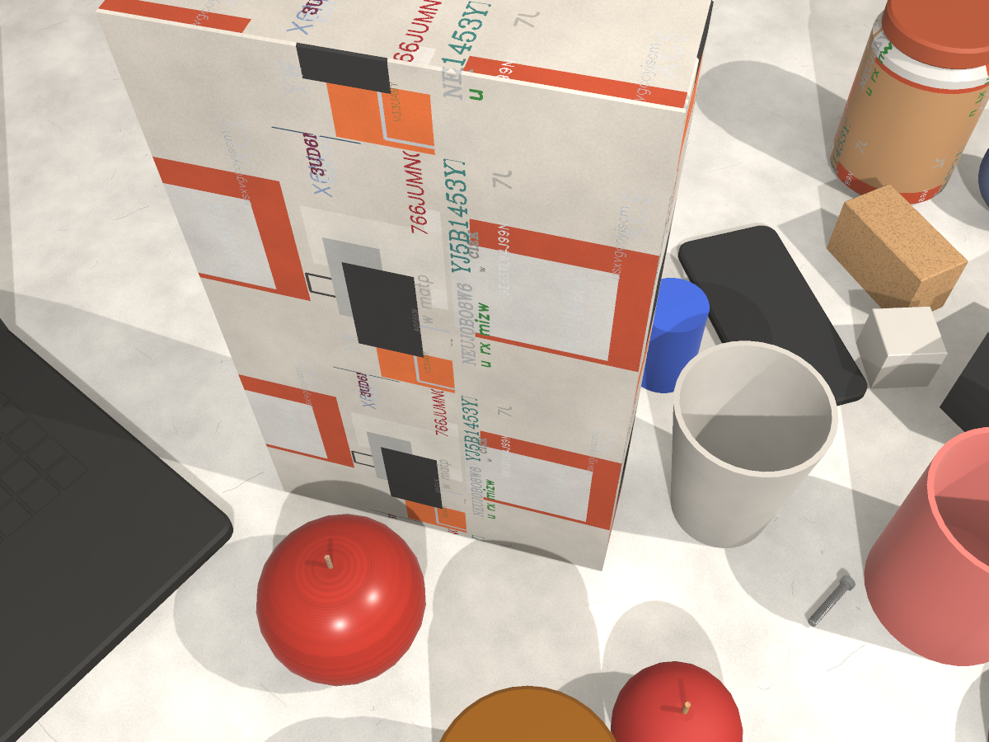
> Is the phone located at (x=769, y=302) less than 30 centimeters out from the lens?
no
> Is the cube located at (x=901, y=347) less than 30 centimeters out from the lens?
no
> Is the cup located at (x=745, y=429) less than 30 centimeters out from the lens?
no
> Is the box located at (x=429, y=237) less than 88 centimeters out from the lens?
yes
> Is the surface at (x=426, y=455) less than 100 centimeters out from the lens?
yes
